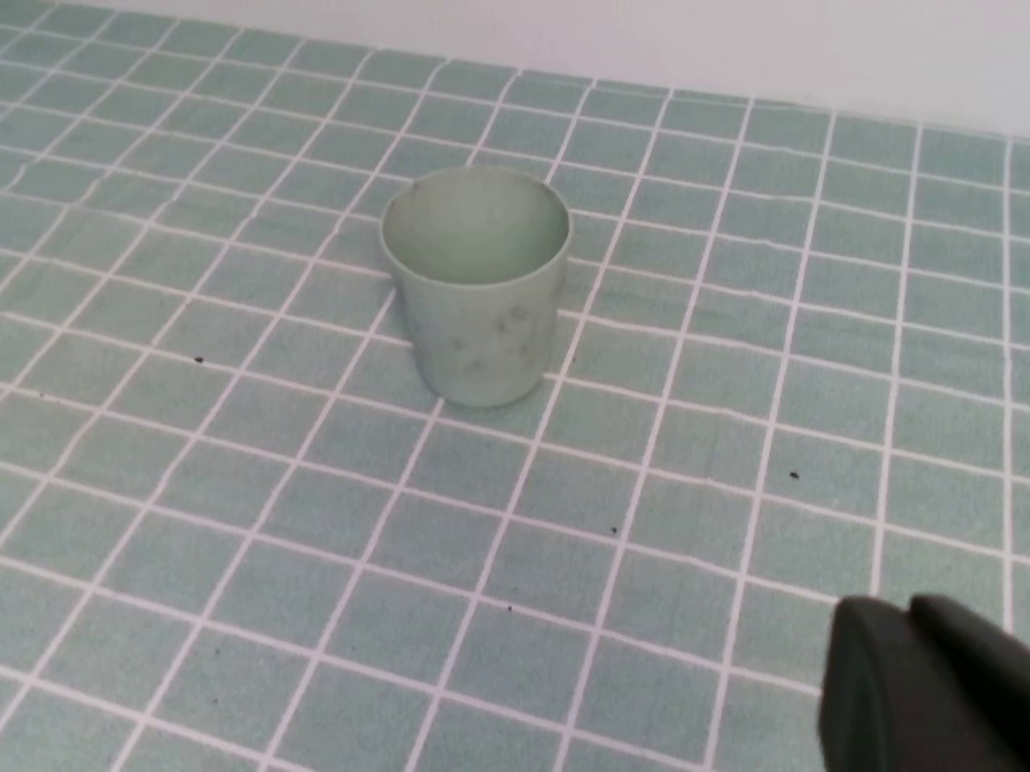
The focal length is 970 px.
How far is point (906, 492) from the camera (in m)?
0.409
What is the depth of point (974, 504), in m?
0.405
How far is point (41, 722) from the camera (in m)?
0.350
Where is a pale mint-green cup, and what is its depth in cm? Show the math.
Position in the image: (473, 240)
Opposite edges: (447, 400), (486, 168)
Size in pixels = √((486 - 447)² + (400 - 168)²) = 235 px
Actual size ≈ 10.4 cm
Distance from the camera = focal length × actual size / size in pixels = 970 × 10.4 / 235 = 42.9 cm
